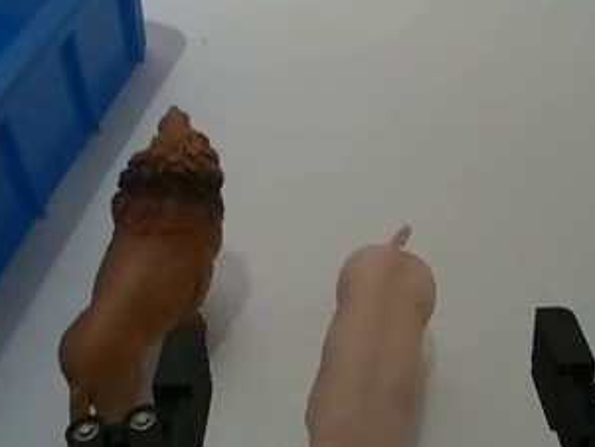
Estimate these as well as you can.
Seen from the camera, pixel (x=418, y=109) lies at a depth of 34.4 cm.
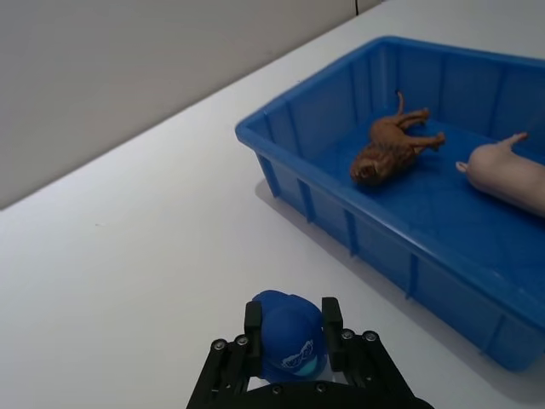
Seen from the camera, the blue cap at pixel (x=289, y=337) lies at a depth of 15.3 cm.
